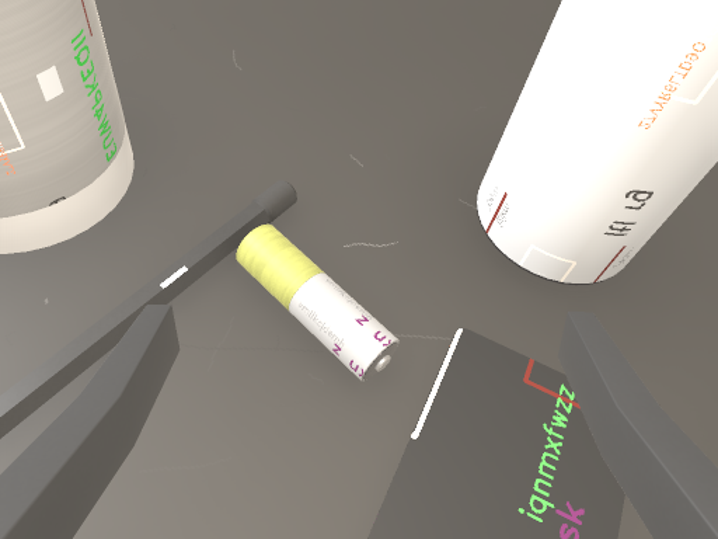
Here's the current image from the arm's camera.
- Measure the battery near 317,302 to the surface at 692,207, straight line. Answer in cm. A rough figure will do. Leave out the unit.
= 15
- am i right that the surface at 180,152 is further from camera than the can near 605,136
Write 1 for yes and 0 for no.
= 1
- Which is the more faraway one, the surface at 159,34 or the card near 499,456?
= surface at 159,34
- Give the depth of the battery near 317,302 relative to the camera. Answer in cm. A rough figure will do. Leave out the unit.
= 15
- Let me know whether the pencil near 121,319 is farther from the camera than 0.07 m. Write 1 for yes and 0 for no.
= 1
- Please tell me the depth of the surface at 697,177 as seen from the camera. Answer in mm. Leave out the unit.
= 143
